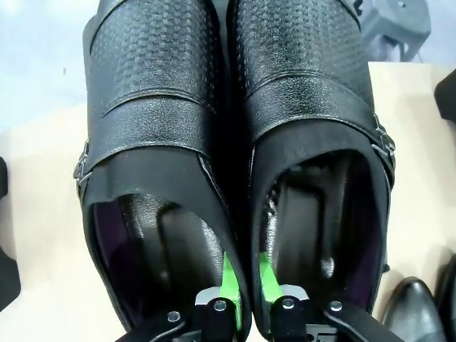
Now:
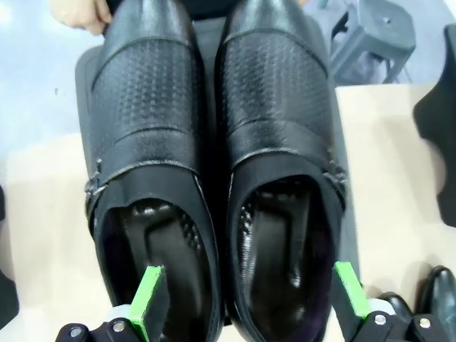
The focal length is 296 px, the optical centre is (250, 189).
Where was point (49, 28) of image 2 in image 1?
[57, 10]
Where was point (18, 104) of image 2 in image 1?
[25, 86]
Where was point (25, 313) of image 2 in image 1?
[26, 294]
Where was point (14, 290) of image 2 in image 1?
[15, 270]
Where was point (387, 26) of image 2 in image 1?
[403, 10]
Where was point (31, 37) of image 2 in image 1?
[38, 20]
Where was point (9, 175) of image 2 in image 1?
[12, 149]
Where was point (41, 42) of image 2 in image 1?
[48, 24]
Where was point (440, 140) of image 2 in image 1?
out of view
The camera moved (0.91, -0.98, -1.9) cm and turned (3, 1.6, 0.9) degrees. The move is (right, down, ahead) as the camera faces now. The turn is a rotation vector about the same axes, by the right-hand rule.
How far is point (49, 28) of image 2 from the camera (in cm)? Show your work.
Same point in image 1: (57, 10)
Lens distortion: too large to triangulate
Depth: about 120.5 cm
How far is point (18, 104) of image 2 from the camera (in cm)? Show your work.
Same point in image 1: (25, 86)
Lens distortion: too large to triangulate
Depth: about 112.0 cm
